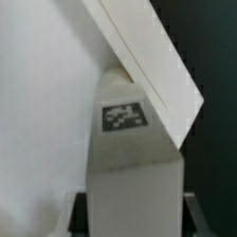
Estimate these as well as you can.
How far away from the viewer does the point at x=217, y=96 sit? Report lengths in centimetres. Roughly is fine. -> 16 centimetres.
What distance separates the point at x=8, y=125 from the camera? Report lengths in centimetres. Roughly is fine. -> 14 centimetres.
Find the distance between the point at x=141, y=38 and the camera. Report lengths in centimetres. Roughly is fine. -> 11 centimetres.
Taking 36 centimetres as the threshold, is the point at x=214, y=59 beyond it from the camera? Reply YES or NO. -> NO.
